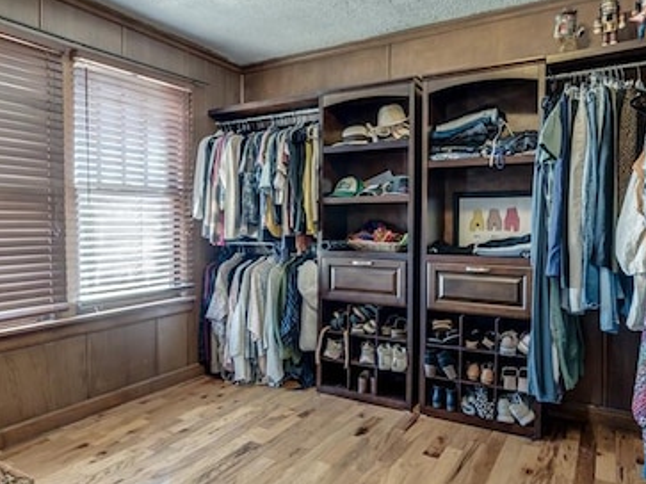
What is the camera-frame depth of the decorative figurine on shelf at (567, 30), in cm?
275.4
